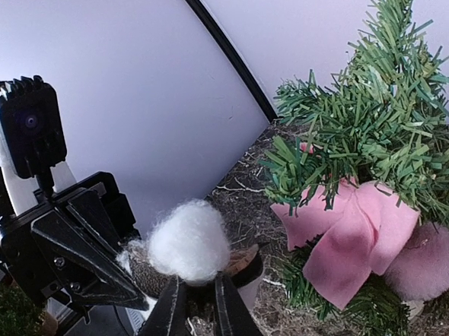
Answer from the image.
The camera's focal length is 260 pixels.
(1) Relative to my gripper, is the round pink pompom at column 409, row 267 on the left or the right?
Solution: Looks like right.
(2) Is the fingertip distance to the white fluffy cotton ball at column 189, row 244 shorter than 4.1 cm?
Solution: Yes.
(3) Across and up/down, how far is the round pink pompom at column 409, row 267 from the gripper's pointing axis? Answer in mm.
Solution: Shift 133 mm to the right and 28 mm down.
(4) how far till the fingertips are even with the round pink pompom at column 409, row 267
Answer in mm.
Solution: It's 13 mm.
